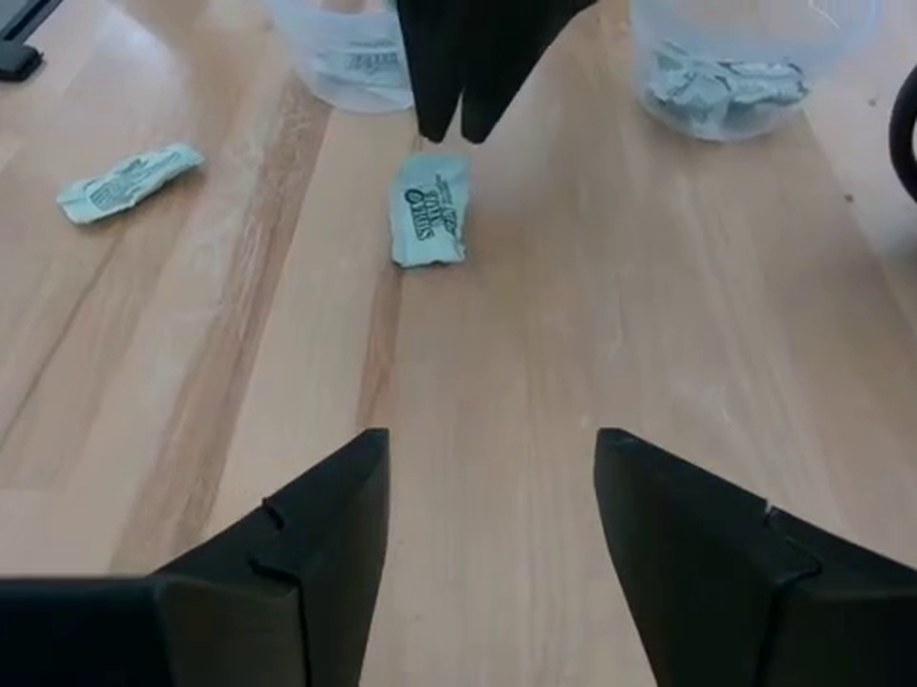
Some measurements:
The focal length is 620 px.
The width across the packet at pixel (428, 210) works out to 3.1 centimetres.
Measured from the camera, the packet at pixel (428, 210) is 25.4 centimetres away.
